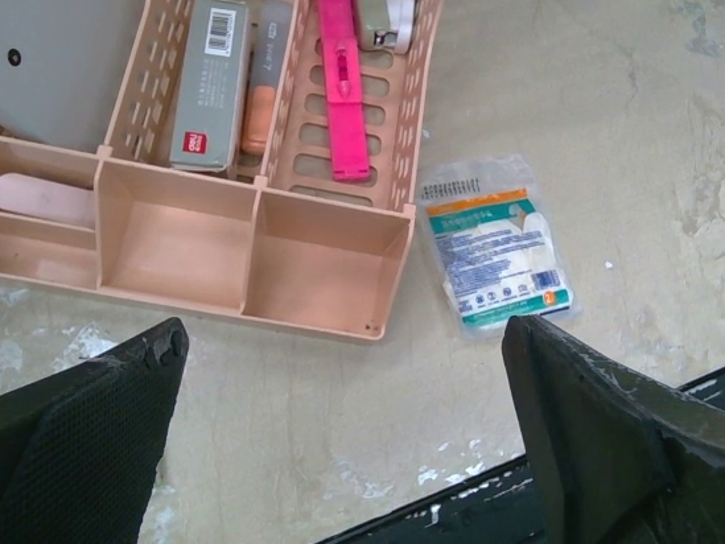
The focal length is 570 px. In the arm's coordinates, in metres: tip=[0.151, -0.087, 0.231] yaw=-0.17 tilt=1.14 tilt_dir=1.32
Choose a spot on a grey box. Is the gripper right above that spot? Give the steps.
Grey box: at (215, 56)
Where the gripper would land: (316, 375)
Offset right in the image ≈ -0.070 m
Offset up in the image ≈ 0.182 m
Image right, in the arm's axes = (cos(yaw), sin(yaw)) = (cos(-0.17), sin(-0.17)) = (0.986, -0.169)
Image up, in the arm's axes = (-sin(yaw), cos(yaw)) = (0.169, 0.986)
Move = offset right * image right + offset up * image up = -0.070 * (0.986, -0.169) + 0.182 * (0.169, 0.986) = (-0.038, 0.191) m
New position = tip + move = (0.151, -0.087) + (-0.038, 0.191) = (0.113, 0.104) m
Length of the move = sqrt((-0.038)^2 + 0.191^2) = 0.195 m
Lined up (within 0.02 m)? 0.195 >= 0.02, so no
